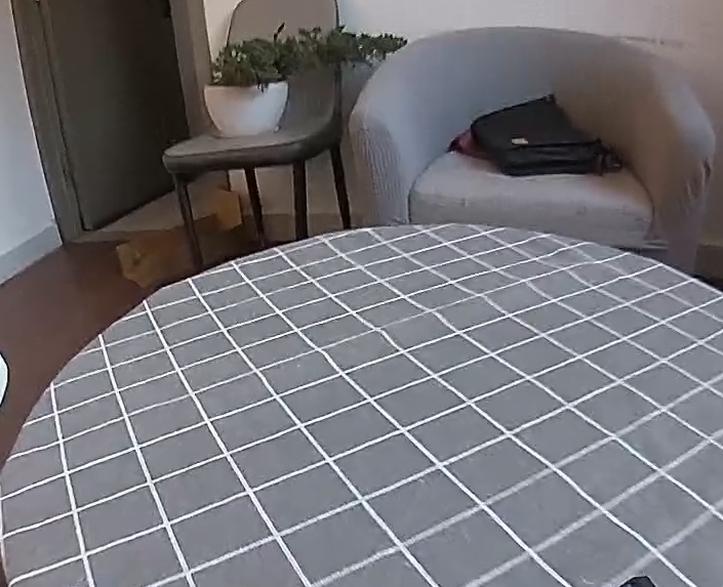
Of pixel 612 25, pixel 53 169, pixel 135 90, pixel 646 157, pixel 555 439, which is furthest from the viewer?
pixel 135 90

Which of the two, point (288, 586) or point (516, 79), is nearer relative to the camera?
point (288, 586)

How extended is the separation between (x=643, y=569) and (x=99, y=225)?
8.954ft

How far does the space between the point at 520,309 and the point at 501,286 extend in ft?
0.125

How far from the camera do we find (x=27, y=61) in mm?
2160

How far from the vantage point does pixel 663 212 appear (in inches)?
43.02

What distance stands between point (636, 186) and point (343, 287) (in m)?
0.969

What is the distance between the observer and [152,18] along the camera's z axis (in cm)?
269.0

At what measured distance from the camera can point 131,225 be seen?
252.2 centimetres

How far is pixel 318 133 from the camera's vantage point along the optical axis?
1.550 metres

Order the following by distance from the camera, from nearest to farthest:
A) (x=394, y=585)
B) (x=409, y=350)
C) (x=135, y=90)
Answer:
(x=394, y=585)
(x=409, y=350)
(x=135, y=90)

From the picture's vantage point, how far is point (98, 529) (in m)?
0.251

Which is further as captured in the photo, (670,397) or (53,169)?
(53,169)

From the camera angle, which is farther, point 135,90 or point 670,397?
point 135,90

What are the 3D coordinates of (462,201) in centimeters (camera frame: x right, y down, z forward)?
(19.2, -18.1, 120.3)

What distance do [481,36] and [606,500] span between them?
1.527 m

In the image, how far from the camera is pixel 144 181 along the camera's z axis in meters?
2.815

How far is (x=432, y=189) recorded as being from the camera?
4.079 feet

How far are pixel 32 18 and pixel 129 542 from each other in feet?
8.323

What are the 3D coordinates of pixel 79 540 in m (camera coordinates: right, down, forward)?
(-0.127, 0.106, 0.245)

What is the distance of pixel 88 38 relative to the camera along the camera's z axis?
2374 mm

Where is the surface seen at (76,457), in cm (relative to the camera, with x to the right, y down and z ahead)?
(-15.1, 8.2, 30.1)

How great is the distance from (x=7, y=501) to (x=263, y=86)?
1.406 m
